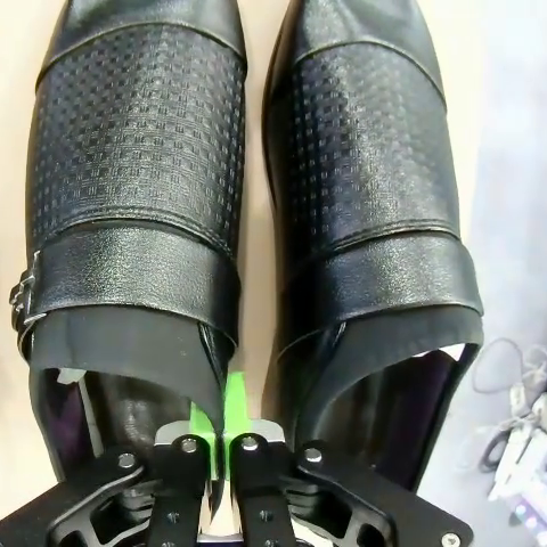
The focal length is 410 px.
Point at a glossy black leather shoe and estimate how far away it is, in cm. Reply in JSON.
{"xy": [127, 295], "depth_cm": 10.5}
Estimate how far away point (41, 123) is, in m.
0.134
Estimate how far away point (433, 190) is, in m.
0.125
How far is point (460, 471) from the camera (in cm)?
155.4
